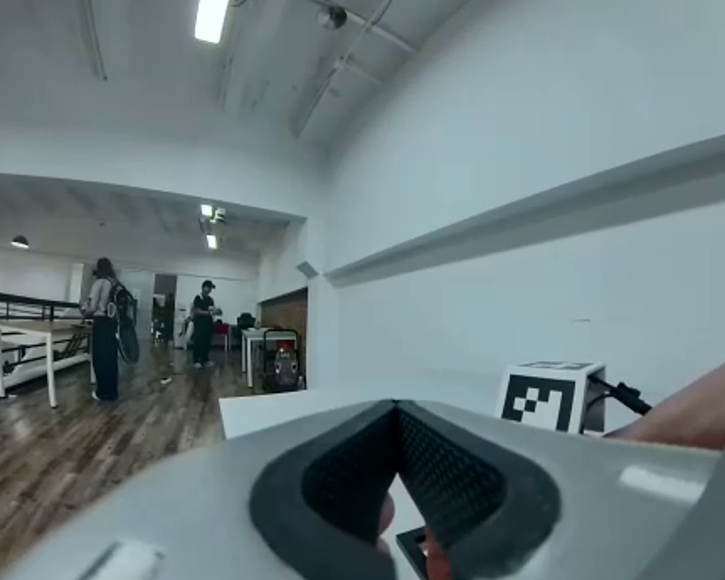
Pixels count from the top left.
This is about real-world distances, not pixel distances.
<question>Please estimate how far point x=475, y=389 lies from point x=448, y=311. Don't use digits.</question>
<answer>Fifty centimetres.</answer>
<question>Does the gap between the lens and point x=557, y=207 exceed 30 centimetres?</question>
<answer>Yep.</answer>
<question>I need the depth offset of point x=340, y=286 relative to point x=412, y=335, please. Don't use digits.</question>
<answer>Ninety-one centimetres.</answer>
